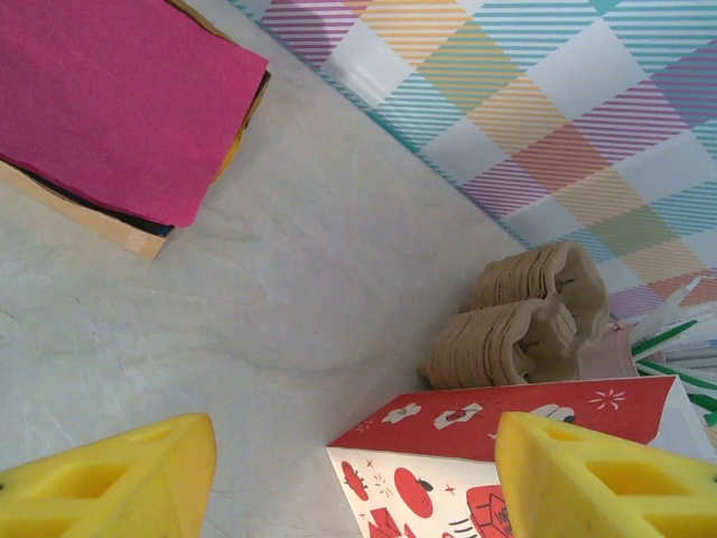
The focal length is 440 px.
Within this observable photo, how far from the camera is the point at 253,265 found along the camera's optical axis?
424 millimetres

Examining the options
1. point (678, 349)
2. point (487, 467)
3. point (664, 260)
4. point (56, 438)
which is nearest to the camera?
point (487, 467)

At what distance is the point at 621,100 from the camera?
48.2 cm

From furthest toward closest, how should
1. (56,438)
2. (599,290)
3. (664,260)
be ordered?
(664,260)
(599,290)
(56,438)

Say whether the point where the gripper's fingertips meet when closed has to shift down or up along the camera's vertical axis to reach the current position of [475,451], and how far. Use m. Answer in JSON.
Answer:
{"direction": "down", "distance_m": 0.083}

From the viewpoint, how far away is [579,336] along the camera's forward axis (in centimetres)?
46.9

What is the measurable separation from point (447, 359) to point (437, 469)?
0.153m

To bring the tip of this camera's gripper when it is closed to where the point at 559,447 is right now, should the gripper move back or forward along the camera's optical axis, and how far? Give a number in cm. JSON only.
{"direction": "back", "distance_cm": 2.0}

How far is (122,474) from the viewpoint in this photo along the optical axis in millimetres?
68

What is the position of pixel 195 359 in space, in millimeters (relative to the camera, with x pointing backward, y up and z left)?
(-370, -75, 132)

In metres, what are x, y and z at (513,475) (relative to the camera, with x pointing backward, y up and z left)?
(-0.085, -0.040, -0.032)

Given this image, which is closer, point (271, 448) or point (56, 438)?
point (56, 438)

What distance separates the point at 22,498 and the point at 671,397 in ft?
1.040

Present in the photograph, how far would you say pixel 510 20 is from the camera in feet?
1.469

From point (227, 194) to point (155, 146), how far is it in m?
0.090

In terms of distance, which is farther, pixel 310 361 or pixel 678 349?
pixel 678 349

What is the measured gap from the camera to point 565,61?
465 mm

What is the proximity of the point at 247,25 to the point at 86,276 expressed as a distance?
13.61 inches

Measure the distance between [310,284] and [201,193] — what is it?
0.152 m

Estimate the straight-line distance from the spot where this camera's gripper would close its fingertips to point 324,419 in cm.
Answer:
34.6

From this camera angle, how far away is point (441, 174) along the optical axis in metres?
0.649

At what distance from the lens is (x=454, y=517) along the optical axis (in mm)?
295

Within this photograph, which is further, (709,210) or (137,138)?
(709,210)

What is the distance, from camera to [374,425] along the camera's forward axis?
409 millimetres

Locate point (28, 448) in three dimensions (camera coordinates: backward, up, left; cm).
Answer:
(-29.4, -12.0, 21.8)

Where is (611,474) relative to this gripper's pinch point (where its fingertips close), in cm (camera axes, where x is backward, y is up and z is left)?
(2.2, 0.2, -4.1)

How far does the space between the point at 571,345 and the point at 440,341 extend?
0.134 m
